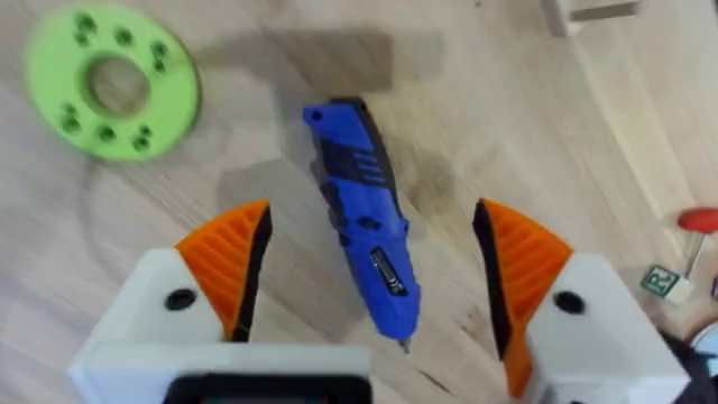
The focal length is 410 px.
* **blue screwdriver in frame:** yes
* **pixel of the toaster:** not in view
